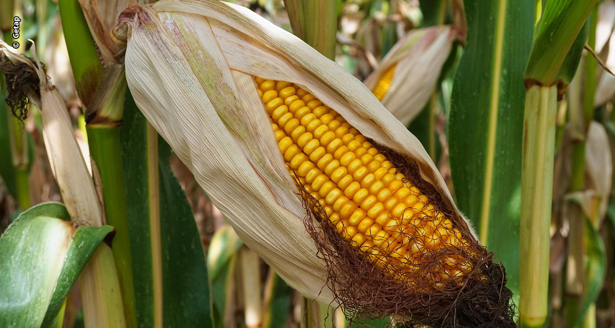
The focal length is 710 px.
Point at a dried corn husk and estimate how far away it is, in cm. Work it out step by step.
Pixel: (414, 70)
Edge pixels: (389, 110), (441, 26)
Span in the image = sqrt((441 - 389)^2 + (110 - 26)^2) = 99 px
Physical span: about 8.1 cm
Depth = focal length * physical span / span in the image = 710 * 8.1 / 99 = 58.1 cm
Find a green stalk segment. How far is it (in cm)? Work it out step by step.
Pixel: (535, 202)
Edge pixels: (532, 325), (541, 87)
Span in the image = sqrt((541 - 532)^2 + (325 - 87)^2) = 238 px
Physical span: about 13.4 cm
Depth = focal length * physical span / span in the image = 710 * 13.4 / 238 = 40.0 cm
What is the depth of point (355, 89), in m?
0.35
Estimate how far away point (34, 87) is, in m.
0.40
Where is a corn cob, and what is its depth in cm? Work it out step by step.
Pixel: (357, 186)
Edge pixels: (254, 79), (454, 279)
Span in the image = sqrt((454 - 254)^2 + (279 - 79)^2) = 283 px
Physical span: about 13.7 cm
Depth = focal length * physical span / span in the image = 710 * 13.7 / 283 = 34.4 cm
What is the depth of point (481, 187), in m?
0.48
